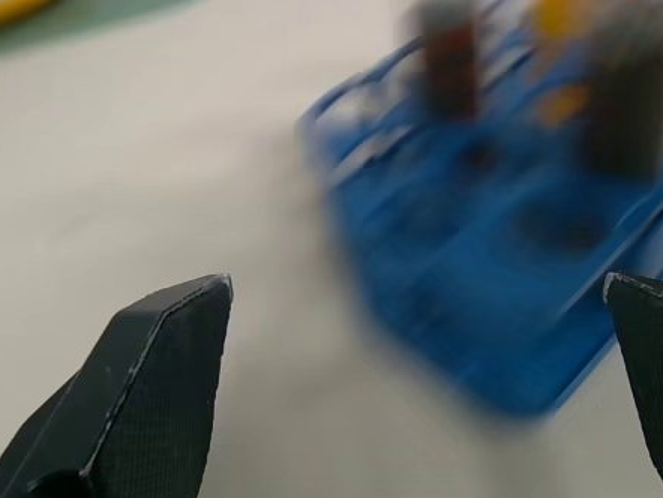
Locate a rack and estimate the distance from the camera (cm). (513, 255), 15.3 cm
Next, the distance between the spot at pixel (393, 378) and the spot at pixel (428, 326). 2.6 cm
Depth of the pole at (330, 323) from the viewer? I can't tell, because I don't see any pole.
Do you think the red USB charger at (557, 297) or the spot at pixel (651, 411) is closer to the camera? I can't answer that: there isn't a red USB charger in the photo.
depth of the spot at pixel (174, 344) 7.9 cm
